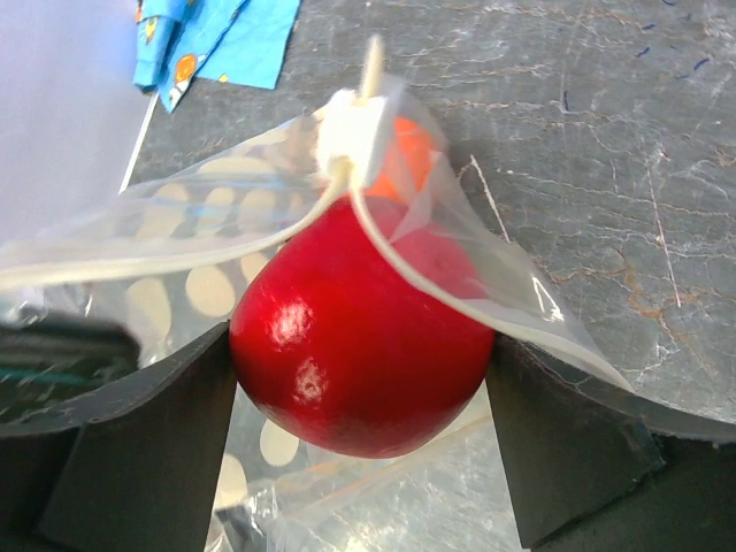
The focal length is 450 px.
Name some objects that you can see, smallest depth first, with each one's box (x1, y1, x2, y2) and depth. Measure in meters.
clear plastic bag: [220, 417, 521, 552], 0.283 m
blue patterned cloth: [135, 0, 300, 112], 0.402 m

